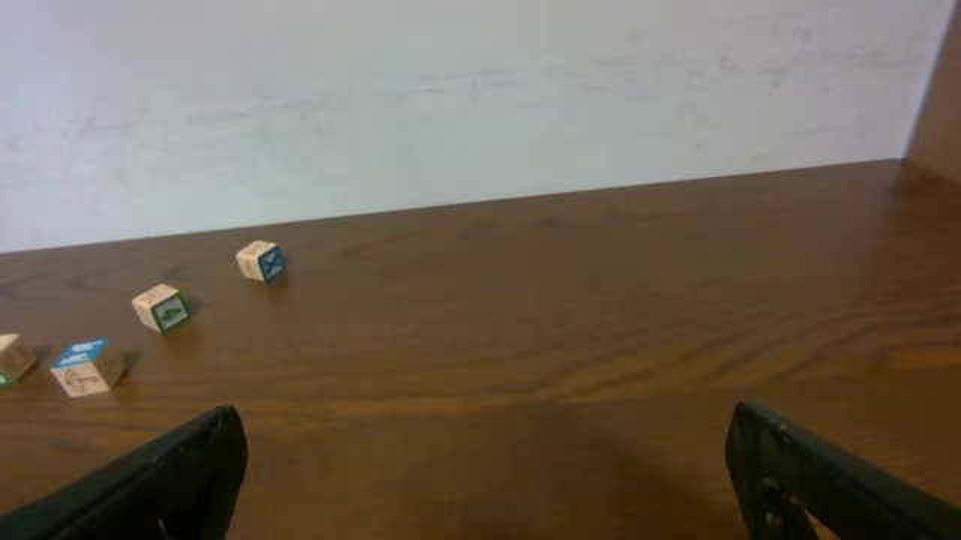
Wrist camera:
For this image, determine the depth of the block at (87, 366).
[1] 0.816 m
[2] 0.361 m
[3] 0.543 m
[2]
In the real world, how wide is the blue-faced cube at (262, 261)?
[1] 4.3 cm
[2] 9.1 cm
[1]
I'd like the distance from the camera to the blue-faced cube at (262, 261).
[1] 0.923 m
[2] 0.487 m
[2]
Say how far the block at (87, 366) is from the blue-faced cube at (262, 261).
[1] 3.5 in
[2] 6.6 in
[2]
